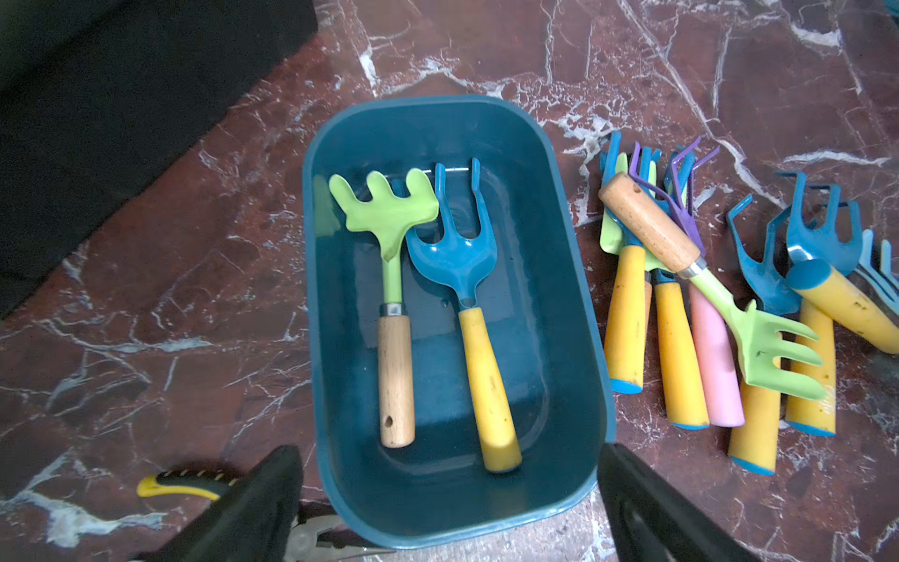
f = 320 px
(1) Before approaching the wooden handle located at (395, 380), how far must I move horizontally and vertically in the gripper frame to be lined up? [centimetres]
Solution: left by 3.5 cm, down by 6.1 cm
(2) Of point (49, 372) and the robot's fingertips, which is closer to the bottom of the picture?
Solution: the robot's fingertips
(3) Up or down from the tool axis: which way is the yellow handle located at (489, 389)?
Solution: down
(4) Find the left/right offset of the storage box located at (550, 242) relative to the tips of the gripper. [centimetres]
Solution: right by 7.1 cm
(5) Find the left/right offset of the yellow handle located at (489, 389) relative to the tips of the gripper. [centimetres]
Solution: right by 2.7 cm
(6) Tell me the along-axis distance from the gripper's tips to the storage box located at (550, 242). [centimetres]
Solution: 14.6 cm
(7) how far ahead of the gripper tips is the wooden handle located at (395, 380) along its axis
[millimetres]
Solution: 95 mm
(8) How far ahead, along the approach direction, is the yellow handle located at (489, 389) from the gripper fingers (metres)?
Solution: 0.094 m
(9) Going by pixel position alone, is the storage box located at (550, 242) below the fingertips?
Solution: no
